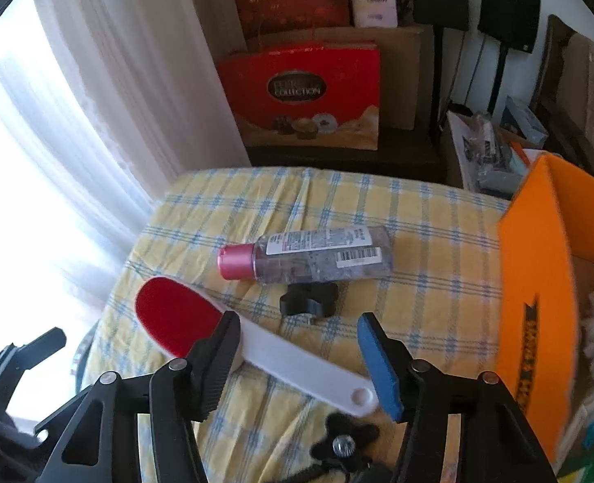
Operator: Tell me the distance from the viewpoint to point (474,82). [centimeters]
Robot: Approximately 56.8 cm.
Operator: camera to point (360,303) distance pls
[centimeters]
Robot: Somewhere near 17.2 cm.
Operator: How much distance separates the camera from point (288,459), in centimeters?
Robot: 11.8 cm.
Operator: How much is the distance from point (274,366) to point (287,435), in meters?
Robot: approx 0.051 m
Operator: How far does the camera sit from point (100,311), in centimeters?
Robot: Estimated at 38.4 cm.
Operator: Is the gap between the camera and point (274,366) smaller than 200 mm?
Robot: Yes
